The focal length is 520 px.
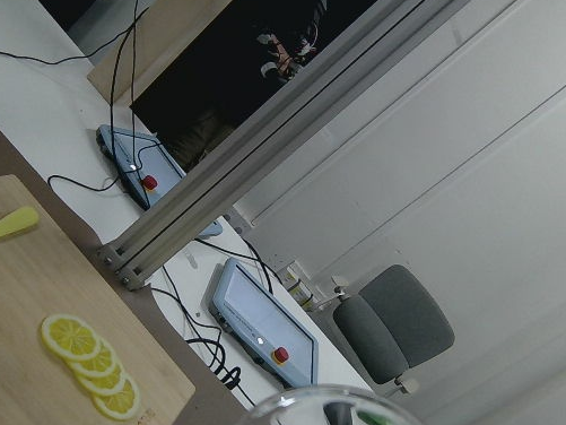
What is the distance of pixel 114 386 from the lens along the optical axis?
0.494 m

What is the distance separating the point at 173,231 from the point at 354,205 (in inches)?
77.80

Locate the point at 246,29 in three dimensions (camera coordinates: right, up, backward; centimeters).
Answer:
(-9.9, 49.6, -144.4)

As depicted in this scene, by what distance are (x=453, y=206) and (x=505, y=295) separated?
0.510 meters

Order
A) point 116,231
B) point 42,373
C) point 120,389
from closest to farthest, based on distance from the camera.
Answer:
point 42,373 → point 120,389 → point 116,231

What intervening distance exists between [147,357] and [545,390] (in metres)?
2.176

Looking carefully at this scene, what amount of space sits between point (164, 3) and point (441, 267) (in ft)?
6.056

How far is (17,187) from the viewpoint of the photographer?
0.591m

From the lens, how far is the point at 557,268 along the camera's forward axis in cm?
243.7

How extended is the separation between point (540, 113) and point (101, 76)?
1884 mm

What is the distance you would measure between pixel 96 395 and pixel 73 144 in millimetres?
653

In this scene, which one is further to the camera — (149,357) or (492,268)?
(492,268)

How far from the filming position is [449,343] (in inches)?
88.05

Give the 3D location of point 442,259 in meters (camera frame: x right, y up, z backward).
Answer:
(0.770, -0.228, -2.527)

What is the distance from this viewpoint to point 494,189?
2411mm

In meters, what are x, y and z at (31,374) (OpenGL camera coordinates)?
(-0.216, -0.139, -0.440)

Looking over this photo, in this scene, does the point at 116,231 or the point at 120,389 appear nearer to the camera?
the point at 120,389

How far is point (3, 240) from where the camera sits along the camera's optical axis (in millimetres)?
518

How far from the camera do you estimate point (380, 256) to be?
2575 mm

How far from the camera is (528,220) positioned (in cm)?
241.6

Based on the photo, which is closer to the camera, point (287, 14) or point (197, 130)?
point (287, 14)

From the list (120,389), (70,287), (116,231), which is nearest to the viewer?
(120,389)

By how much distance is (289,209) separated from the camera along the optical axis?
8.522ft
